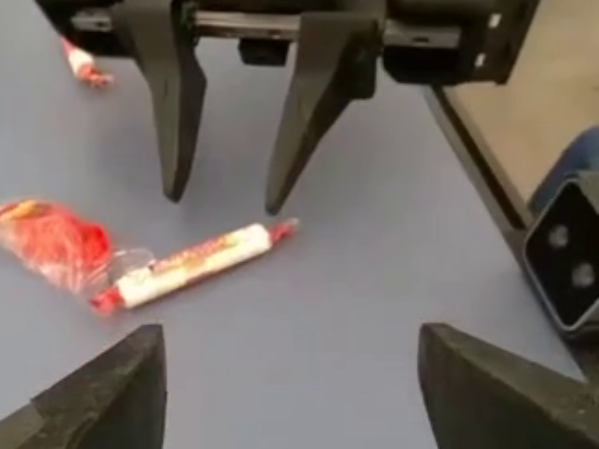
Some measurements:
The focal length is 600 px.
**Question:** Estimate depth: the point at x=538, y=97. Answer in millimetres. Digits only.
**Answer:** 1854

**Question:** Tell me the distance from the camera to the point at x=36, y=149. Answer in millimetres. Digits only.
**Answer:** 283

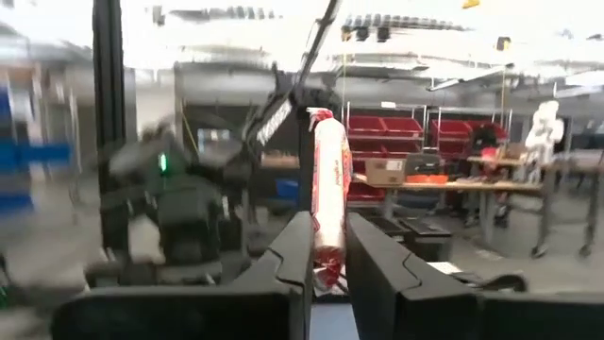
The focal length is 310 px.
**Question:** Estimate depth: the point at x=31, y=203. Answer in millimetres. Digits only.
**Answer:** 3509

**Question:** Tell me the distance from the camera to the point at x=351, y=104. Answer in millimetres. Digits only.
**Answer:** 4633

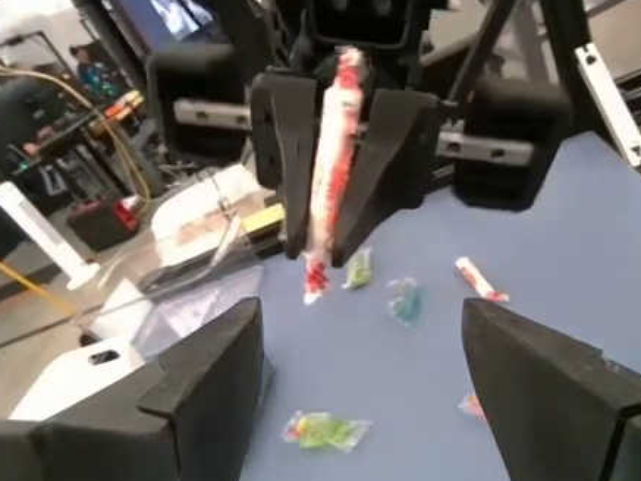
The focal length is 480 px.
**Question:** Estimate depth: the point at x=464, y=226. Answer in millimetres. Digits only.
**Answer:** 556

**Question:** Tell me the distance from the camera to the point at x=295, y=207. Answer in millimetres. Digits only.
**Answer:** 172

